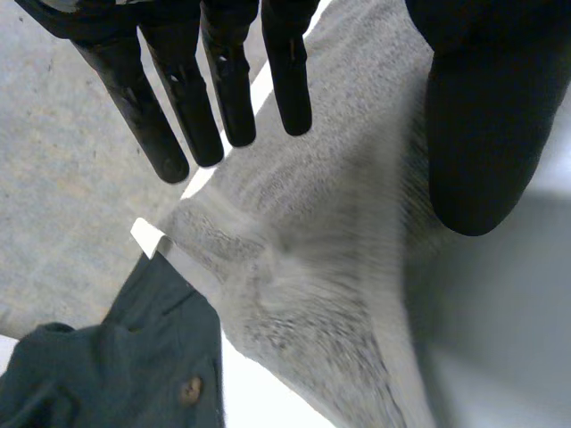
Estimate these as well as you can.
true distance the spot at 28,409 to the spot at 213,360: 8.5 in
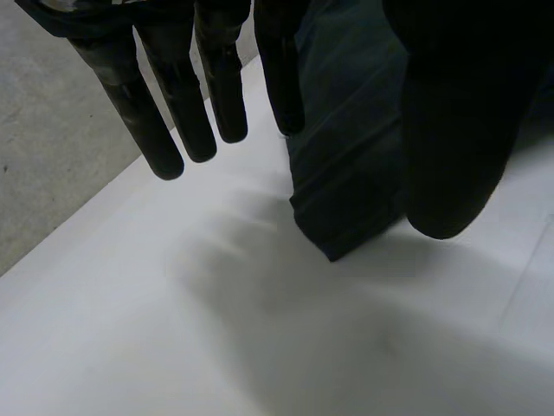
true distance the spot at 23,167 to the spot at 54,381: 15.2 in
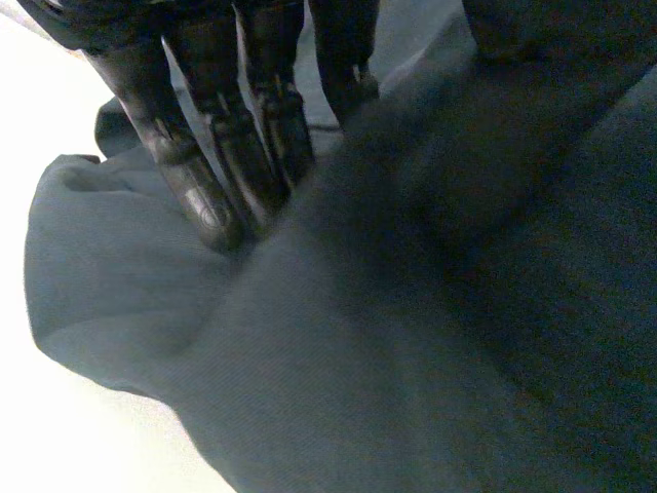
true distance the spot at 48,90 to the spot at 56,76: 1.1 in
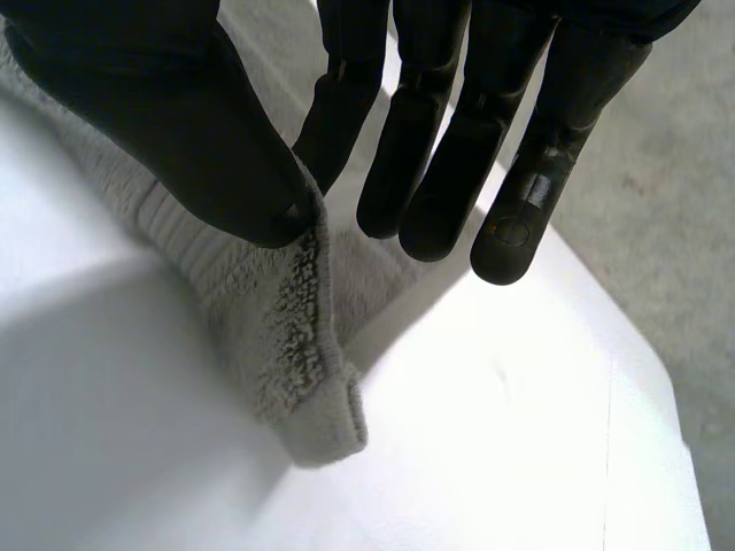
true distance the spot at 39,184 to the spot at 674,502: 18.6 in
